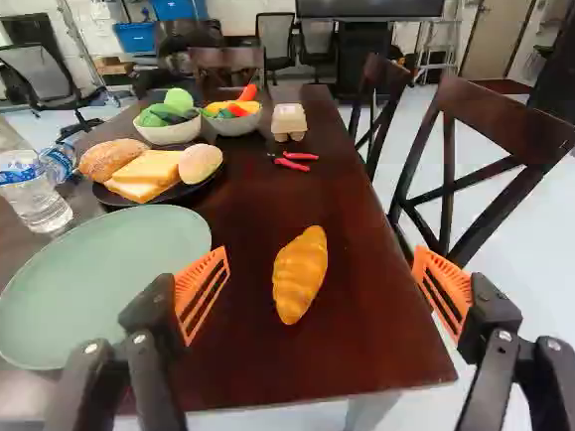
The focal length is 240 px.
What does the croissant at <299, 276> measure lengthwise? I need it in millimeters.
I'd guess 106 mm.
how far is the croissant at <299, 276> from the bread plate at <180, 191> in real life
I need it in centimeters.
Roughly 31.7 cm in a straight line.
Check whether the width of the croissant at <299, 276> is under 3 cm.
no
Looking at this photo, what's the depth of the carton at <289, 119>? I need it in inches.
Depth: 23.5 in.
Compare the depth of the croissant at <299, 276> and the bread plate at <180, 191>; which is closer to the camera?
Should be the croissant.
